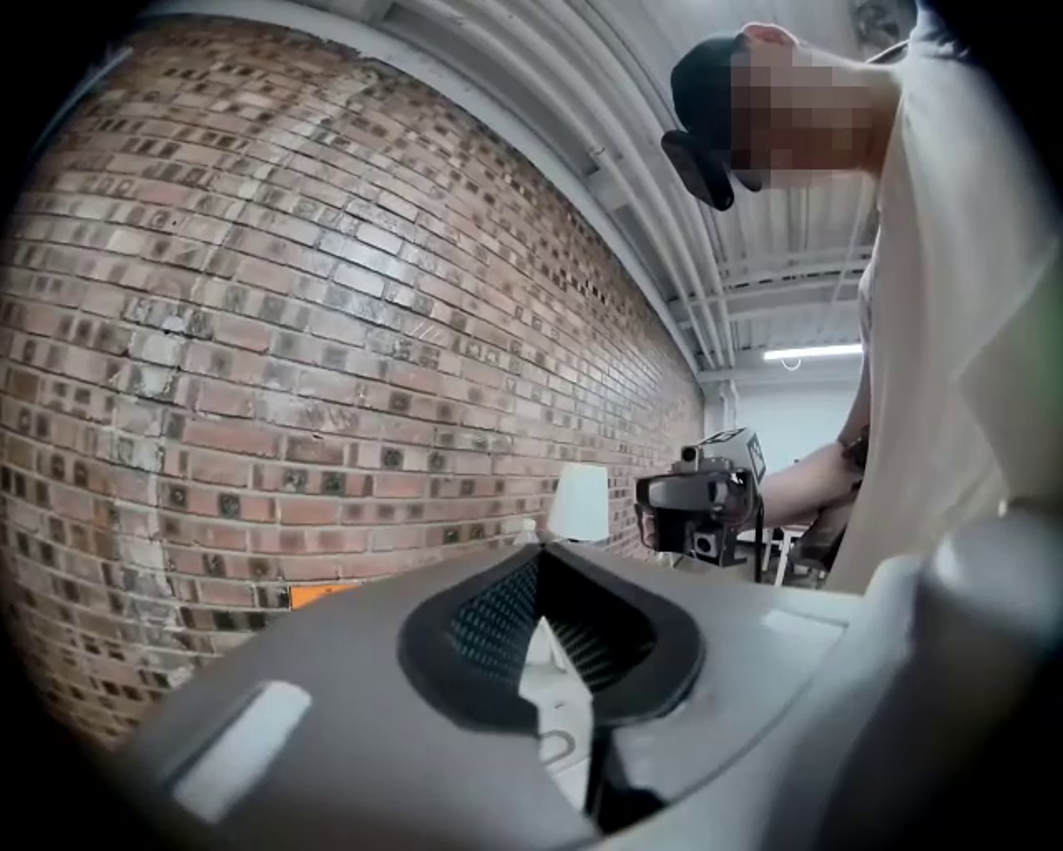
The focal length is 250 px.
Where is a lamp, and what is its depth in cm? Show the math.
Pixel: (582, 501)
Opposite edges: (553, 502), (607, 502)
Size in pixels = 607 − 553 = 54 px
True size ≈ 13.7 cm
Depth = focal length × true size ÷ size in pixels = 250 × 13.7 ÷ 54 = 63.4 cm
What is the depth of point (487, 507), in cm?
69.6
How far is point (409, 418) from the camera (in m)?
0.547
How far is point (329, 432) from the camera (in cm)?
42.5
